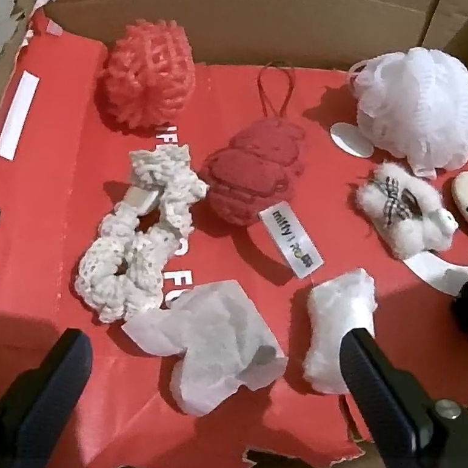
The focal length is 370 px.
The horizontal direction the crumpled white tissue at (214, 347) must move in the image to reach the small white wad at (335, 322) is right.
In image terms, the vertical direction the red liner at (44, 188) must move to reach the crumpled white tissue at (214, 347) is down.
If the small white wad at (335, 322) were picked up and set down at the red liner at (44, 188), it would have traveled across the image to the left.
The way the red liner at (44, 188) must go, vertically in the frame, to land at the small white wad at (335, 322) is down.
